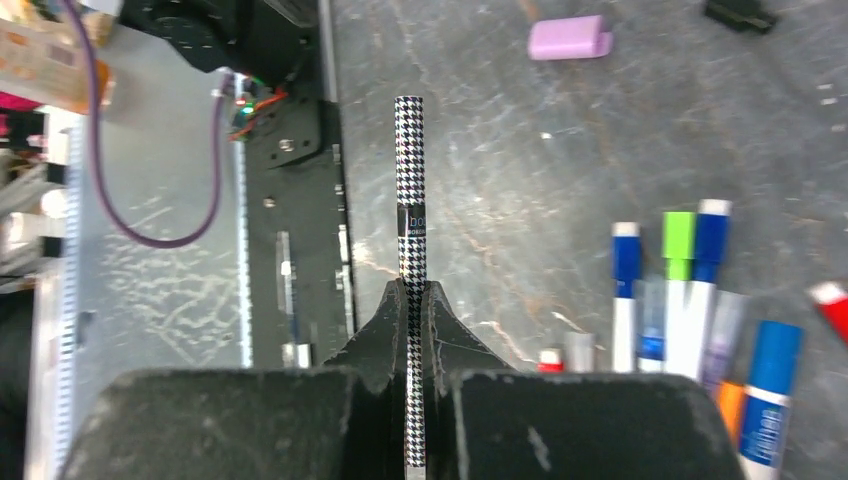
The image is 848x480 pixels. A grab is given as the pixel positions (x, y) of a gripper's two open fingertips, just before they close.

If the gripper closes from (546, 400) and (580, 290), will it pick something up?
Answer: Yes

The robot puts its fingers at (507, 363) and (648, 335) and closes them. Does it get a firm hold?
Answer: No

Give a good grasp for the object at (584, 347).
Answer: [[567, 389], [569, 304]]

